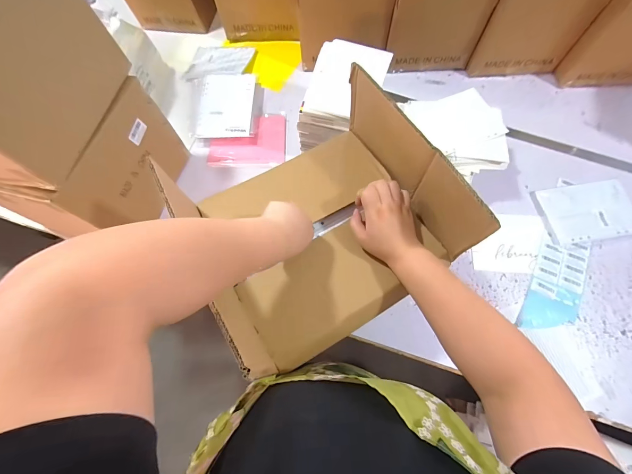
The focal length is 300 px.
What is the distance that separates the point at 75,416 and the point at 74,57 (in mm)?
588

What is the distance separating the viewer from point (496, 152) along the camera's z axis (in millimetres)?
666

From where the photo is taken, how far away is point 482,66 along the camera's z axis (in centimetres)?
87.4

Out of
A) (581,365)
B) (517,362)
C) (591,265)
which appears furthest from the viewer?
(591,265)

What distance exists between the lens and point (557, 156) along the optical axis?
0.792 meters

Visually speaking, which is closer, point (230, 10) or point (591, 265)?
point (591, 265)

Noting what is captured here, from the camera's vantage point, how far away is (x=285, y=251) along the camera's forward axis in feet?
1.226

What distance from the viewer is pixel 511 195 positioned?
2.507 ft

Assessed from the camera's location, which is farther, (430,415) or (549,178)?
(549,178)

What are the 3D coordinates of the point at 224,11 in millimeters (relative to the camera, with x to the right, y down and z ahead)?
(-280, -692, 905)

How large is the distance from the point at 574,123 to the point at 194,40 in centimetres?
123.8

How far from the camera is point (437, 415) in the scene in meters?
0.267

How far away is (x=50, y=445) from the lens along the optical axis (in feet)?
0.413

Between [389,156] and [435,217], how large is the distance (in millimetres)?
125

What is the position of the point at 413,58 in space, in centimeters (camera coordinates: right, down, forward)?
(29.5, -53.8, 88.9)

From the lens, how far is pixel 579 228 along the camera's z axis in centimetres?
70.7

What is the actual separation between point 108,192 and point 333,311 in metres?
0.510

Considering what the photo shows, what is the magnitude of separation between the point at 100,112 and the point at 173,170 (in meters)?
0.231

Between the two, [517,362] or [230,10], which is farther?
[230,10]

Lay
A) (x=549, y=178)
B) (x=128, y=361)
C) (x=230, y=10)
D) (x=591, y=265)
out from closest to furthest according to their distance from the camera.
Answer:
1. (x=128, y=361)
2. (x=591, y=265)
3. (x=549, y=178)
4. (x=230, y=10)

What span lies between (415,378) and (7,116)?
1.381m

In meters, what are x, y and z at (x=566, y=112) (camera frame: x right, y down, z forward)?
(0.752, -0.373, 0.886)

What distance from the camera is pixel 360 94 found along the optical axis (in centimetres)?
46.7
